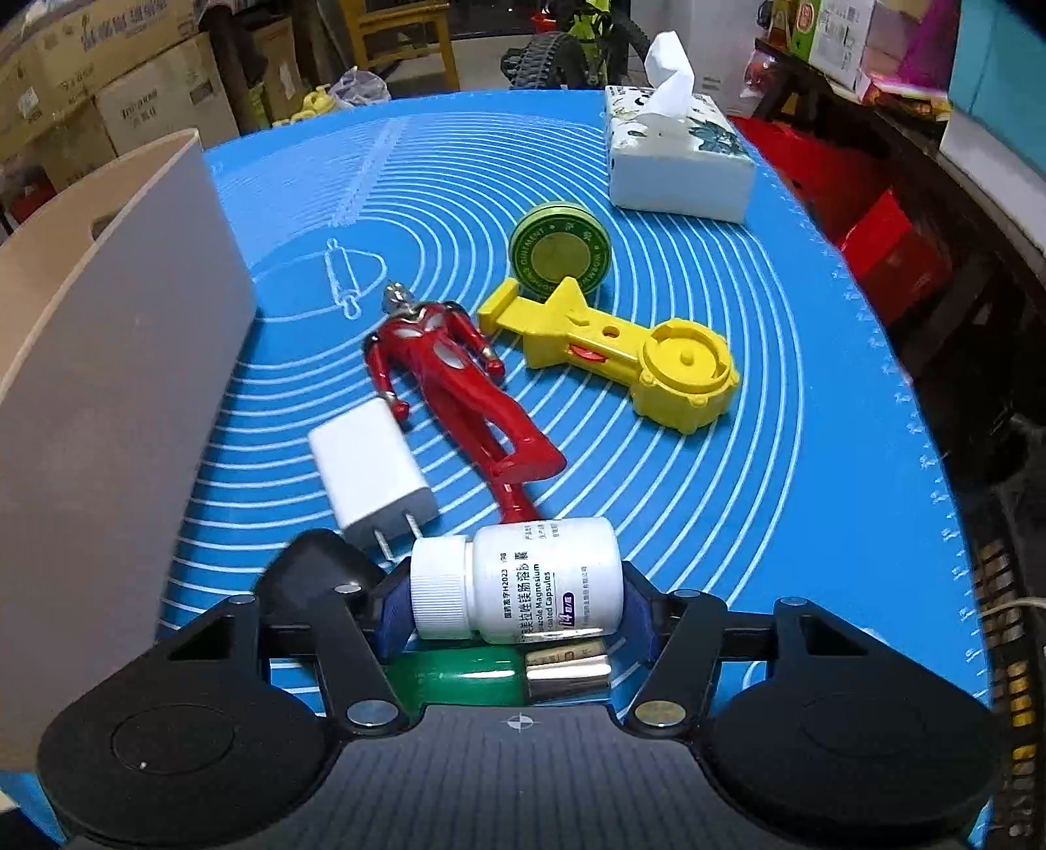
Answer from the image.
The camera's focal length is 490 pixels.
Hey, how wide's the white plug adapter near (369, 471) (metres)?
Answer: 0.034 m.
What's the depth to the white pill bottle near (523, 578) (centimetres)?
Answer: 11.9 cm.
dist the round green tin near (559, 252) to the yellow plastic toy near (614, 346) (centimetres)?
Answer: 5.6 cm.
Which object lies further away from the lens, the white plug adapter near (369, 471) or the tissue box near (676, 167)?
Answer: The tissue box.
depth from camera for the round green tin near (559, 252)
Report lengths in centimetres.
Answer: 21.0 cm.
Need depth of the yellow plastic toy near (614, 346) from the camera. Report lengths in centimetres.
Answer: 19.2 cm.
